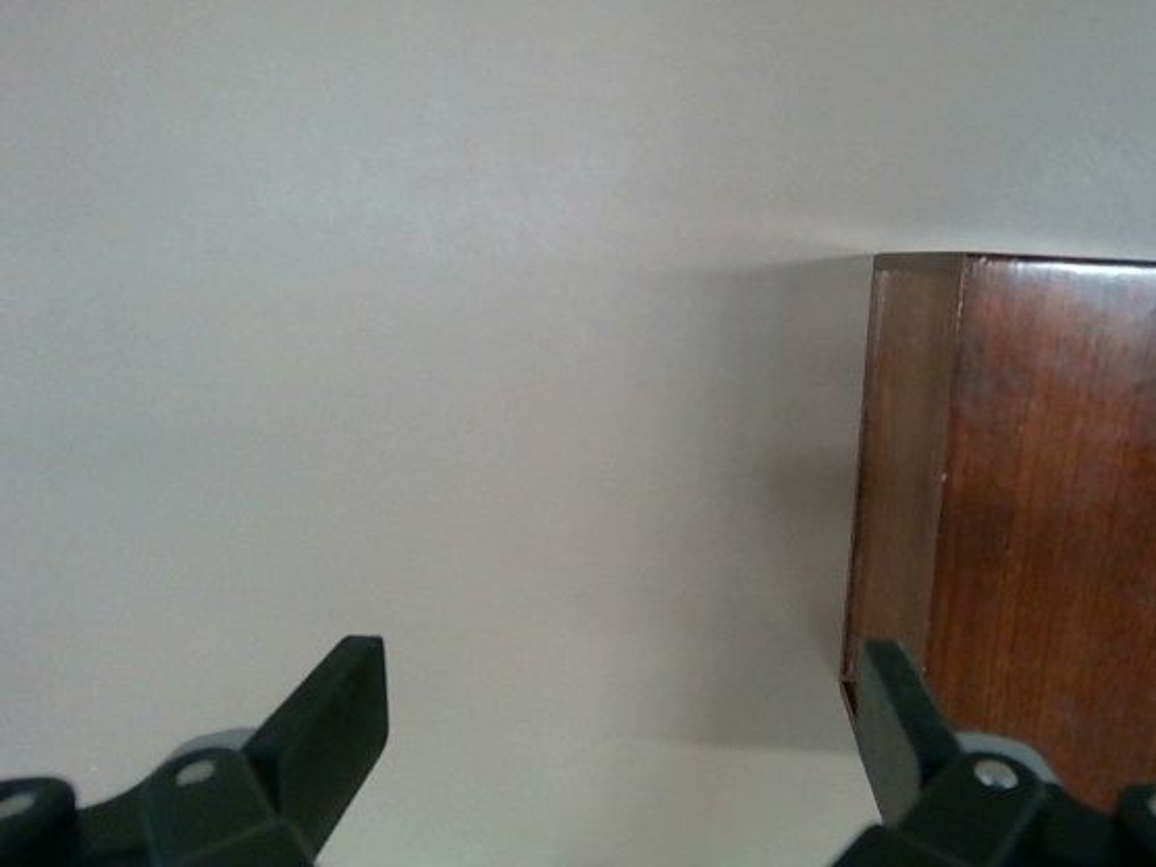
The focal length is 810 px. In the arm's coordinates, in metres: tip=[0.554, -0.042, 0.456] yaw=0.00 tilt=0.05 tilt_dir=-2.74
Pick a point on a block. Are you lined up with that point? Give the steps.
Block: pixel (1092, 502)
Going straight down, the gripper lands at: (684, 394)
Gap right in the image ~ 0.213 m
Gap up in the image ~ -0.031 m
Image right, in the arm's axes = (cos(yaw), sin(yaw)) = (cos(0.00), sin(0.00)) = (1.000, 0.000)
Image up, in the arm's axes = (-sin(yaw), cos(yaw)) = (0.000, 1.000)
Move = gap right * image right + gap up * image up = 0.213 * (1.000, 0.000) + (-0.031) * (0.000, 1.000) = (0.213, -0.031) m
Target = tip + move = (0.554, -0.042) + (0.213, -0.031) = (0.767, -0.073) m
Length of the move = sqrt(0.213**2 + (-0.031)**2) = 0.215 m
Lined up (within 0.02 m)? 0.215 >= 0.02, so no
